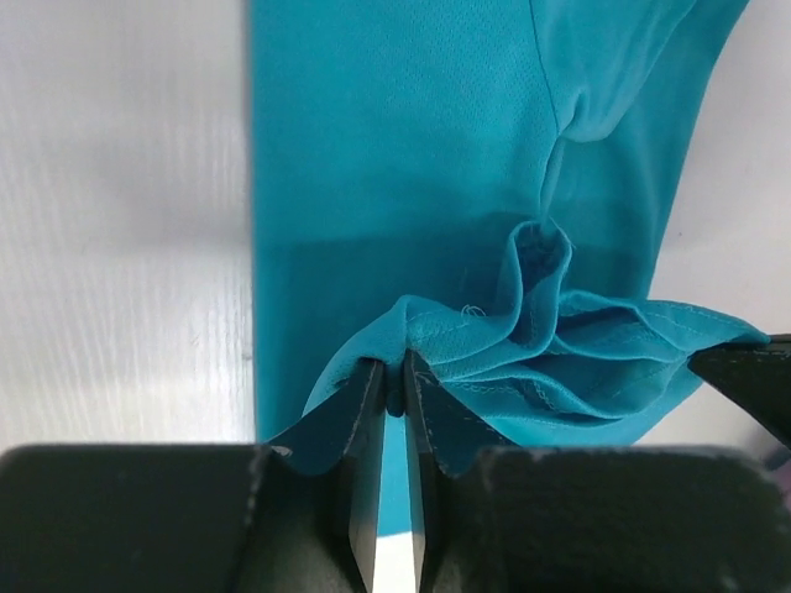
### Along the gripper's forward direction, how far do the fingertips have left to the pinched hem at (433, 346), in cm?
~0.5 cm

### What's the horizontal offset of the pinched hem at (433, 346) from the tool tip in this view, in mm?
Right by 13 mm

